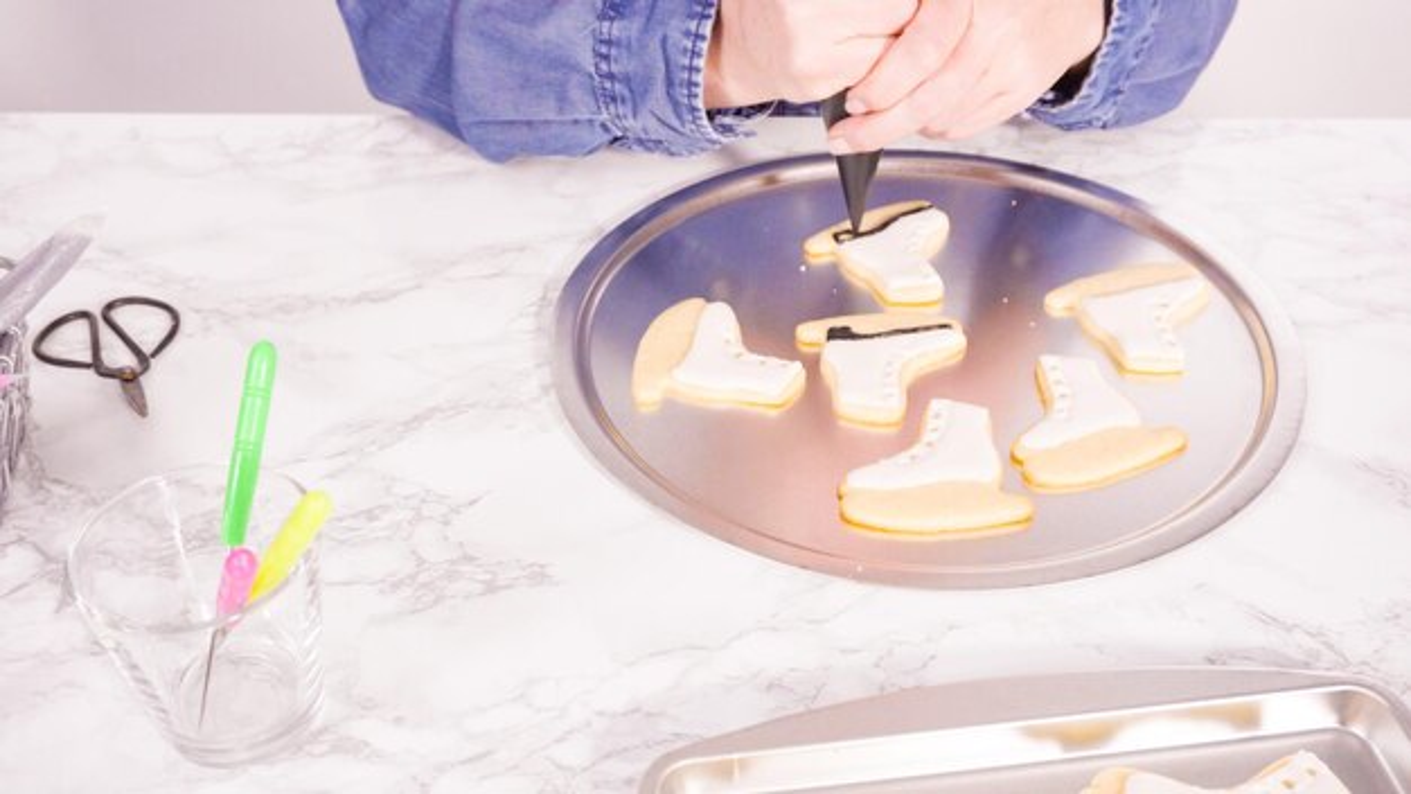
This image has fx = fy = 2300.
Which is at a greater distance from the camera, the scissors or the green marker at <249, 443>?
Options: the green marker | the scissors
Answer: the scissors
How wide is the ice skate shaped cookie at <936, 481>, for grasping purposes?
Options: 2.1 cm | 3.9 cm | 7.3 cm
Answer: 7.3 cm
How long is the silver round tray at <1001, 355>, measured along its longest visible side?
Options: 21.2 cm | 35.4 cm | 12.7 cm
Answer: 35.4 cm
How far is the pink marker at <228, 603> from where the picture was taken?
Options: 44.5 cm | 181.0 cm | 365.3 cm | 89.7 cm
Answer: 89.7 cm
